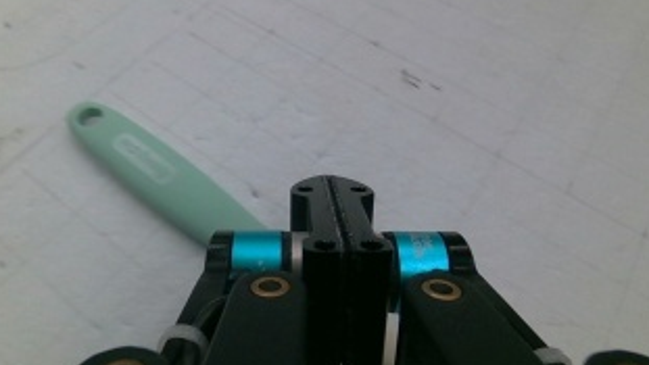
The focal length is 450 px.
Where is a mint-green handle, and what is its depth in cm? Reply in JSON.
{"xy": [159, 176], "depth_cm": 14.0}
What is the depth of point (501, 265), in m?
0.132
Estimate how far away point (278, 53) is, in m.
0.171
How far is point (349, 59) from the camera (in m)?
0.171
